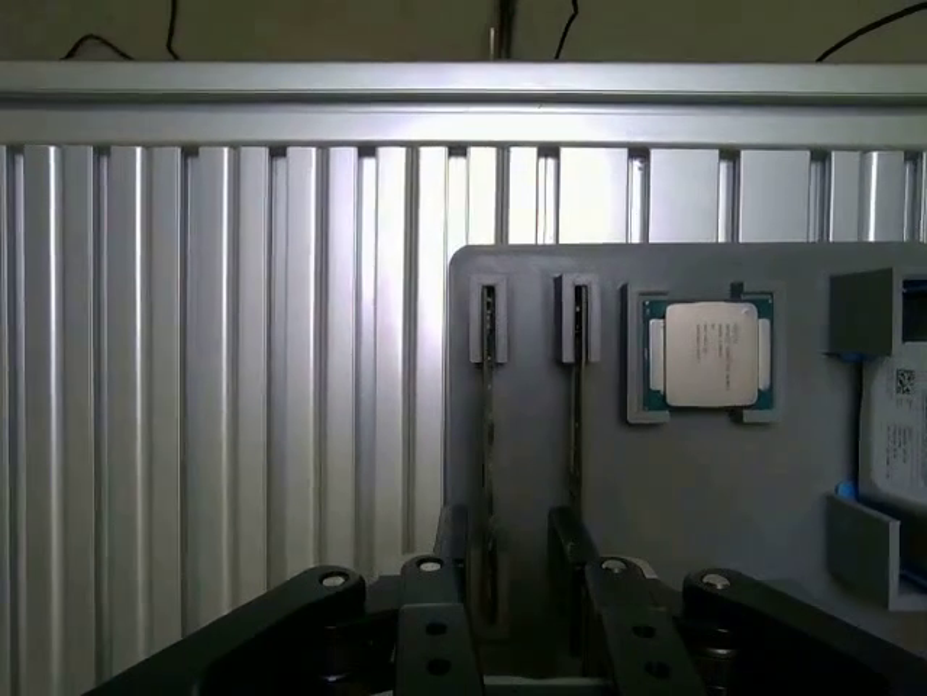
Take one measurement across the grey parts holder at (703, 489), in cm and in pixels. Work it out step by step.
Physical size ≈ 17.5 cm
Edge pixels: (446, 453), (855, 453)
Size in pixels = 855 - 446 = 409 px
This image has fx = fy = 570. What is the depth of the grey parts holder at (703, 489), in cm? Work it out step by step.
Distance from the camera = focal length × physical size / size in pixels = 570 × 17.5 / 409 = 24.4 cm
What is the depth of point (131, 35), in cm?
111.5
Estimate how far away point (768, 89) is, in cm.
24.6
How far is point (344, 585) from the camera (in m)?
0.098
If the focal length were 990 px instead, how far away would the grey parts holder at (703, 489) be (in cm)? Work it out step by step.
Distance from the camera = focal length × physical size / size in pixels = 990 × 17.5 / 409 = 42.4 cm
